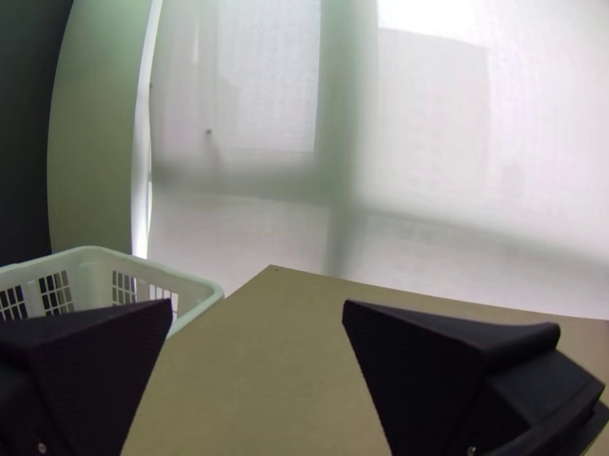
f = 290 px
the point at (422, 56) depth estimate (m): 0.516
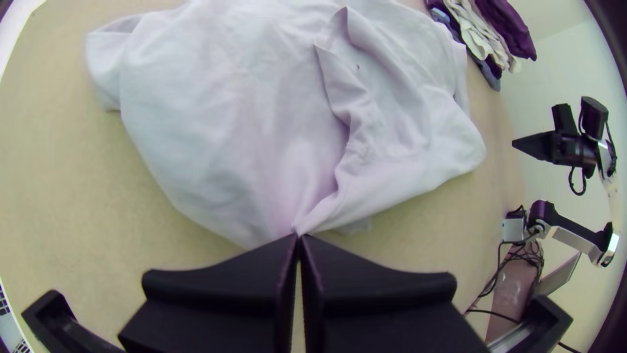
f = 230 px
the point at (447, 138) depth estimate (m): 0.247
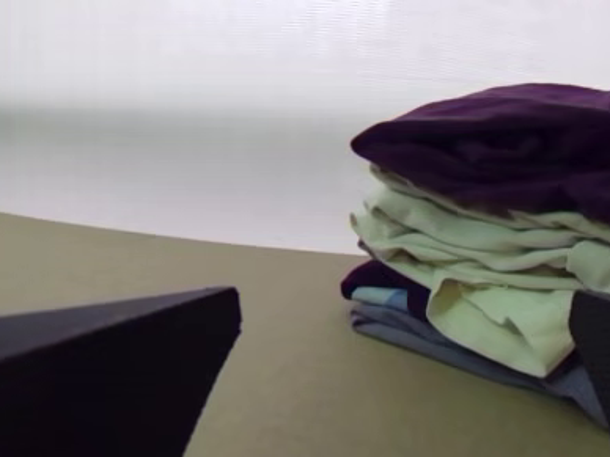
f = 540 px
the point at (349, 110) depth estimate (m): 0.615
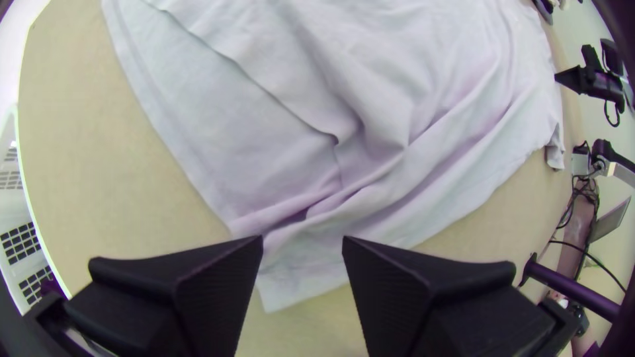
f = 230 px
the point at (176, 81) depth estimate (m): 0.135
